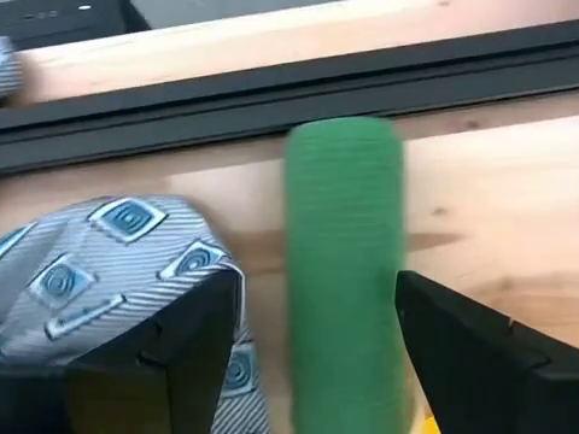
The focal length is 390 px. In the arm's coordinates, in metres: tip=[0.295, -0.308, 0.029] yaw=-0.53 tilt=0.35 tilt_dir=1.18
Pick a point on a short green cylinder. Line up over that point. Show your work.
Short green cylinder: at (343, 265)
Spot straight below the gripper: (317, 283)
Error right in the image ≈ 0.007 m
Error up in the image ≈ 0.005 m
Image right, in the arm's axes = (cos(yaw), sin(yaw)) = (cos(-0.53), sin(-0.53)) = (0.863, -0.506)
Image up, in the arm's axes = (-sin(yaw), cos(yaw)) = (0.506, 0.863)
Move = error right × image right + error up × image up = 0.007 × (0.863, -0.506) + 0.005 × (0.506, 0.863) = (0.009, 0.001) m
Goal = tip + move = (0.295, -0.308) + (0.009, 0.001) = (0.304, -0.307) m
Length of the move = √(0.009² + 0.001²) = 0.009 m
Lined up before the move (within 0.02 m)? 0.009 < 0.02, so yes
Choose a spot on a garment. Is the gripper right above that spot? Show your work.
Garment: at (100, 271)
Spot straight below the gripper: (317, 283)
Error right in the image ≈ -0.069 m
Error up in the image ≈ 0.001 m
Image right, in the arm's axes = (cos(yaw), sin(yaw)) = (cos(-0.53), sin(-0.53)) = (0.863, -0.506)
Image up, in the arm's axes = (-sin(yaw), cos(yaw)) = (0.506, 0.863)
Move = error right × image right + error up × image up = -0.069 × (0.863, -0.506) + 0.001 × (0.506, 0.863) = (-0.059, 0.036) m
Goal = tip + move = (0.295, -0.308) + (-0.059, 0.036) = (0.236, -0.272) m
Length of the move = √((-0.059)² + 0.036²) = 0.069 m
Lined up (within 0.02 m)? 0.069 ≥ 0.02, so no
